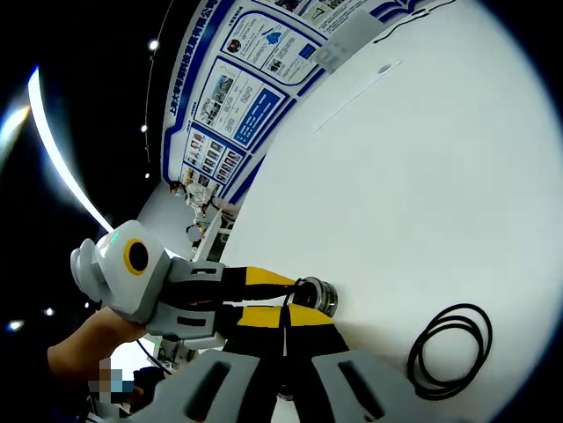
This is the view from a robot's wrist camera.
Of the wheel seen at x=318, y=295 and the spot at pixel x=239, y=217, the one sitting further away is the spot at pixel x=239, y=217.
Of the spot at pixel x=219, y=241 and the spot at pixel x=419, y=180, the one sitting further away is the spot at pixel x=219, y=241.
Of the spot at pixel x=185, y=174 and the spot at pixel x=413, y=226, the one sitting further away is the spot at pixel x=185, y=174.
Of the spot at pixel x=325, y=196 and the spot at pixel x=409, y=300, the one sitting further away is the spot at pixel x=325, y=196.
